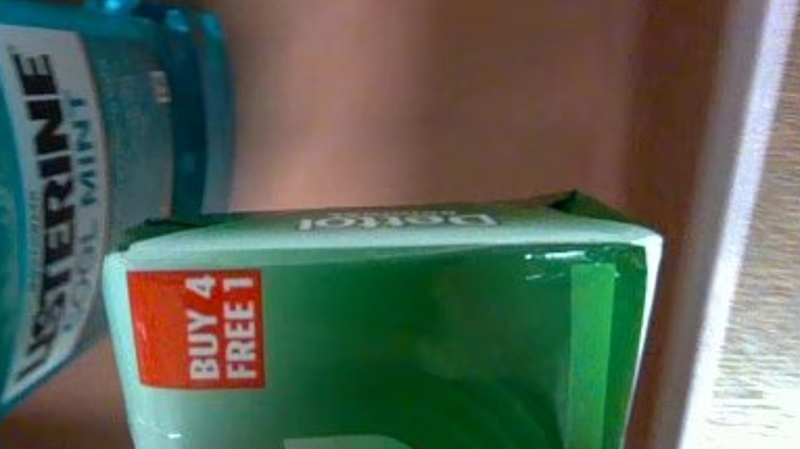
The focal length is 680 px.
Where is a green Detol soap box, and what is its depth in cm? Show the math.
Location: (377, 358)
Opposite edges: (134, 433), (623, 433)
Span in pixels = 623 − 134 = 489 px
Real span ≈ 4.9 cm
Depth = focal length × real span / span in pixels = 680 × 4.9 / 489 = 6.8 cm
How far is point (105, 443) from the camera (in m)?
0.220
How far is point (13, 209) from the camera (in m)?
0.089
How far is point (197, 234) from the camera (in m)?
0.065
